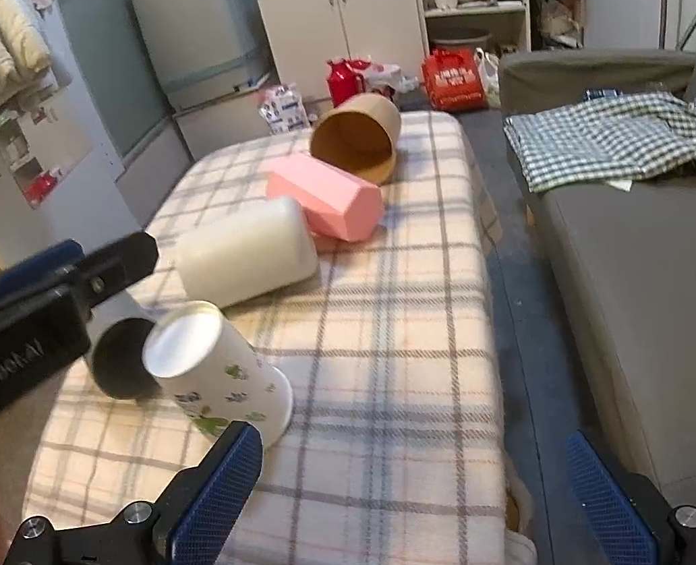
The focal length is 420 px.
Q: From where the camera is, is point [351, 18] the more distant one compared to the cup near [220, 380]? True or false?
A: true
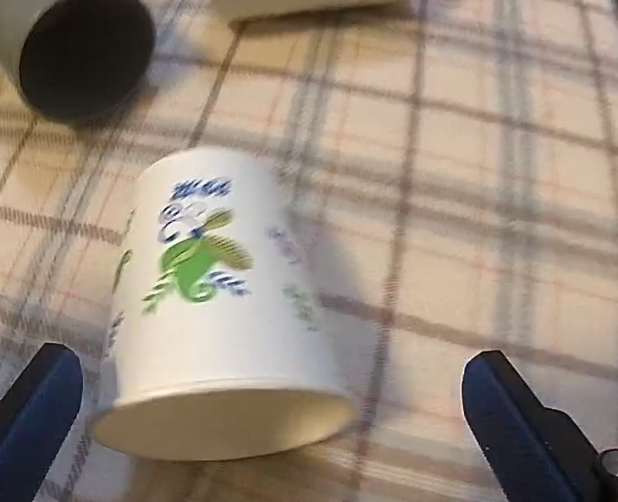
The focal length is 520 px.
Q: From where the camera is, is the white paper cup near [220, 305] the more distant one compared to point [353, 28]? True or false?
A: false
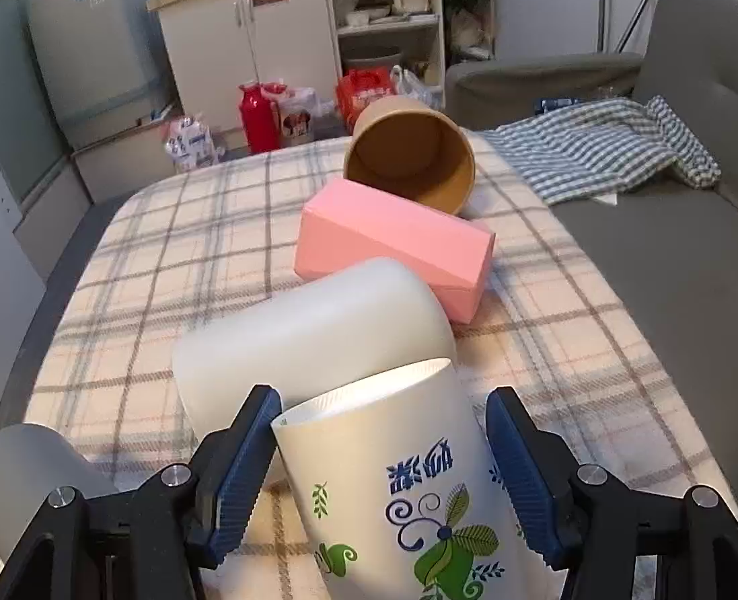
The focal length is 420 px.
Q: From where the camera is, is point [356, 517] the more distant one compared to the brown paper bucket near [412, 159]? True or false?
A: false
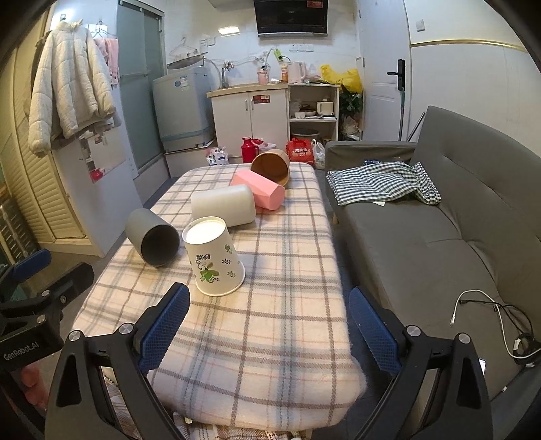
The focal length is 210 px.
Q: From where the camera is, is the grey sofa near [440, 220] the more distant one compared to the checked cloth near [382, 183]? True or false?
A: false
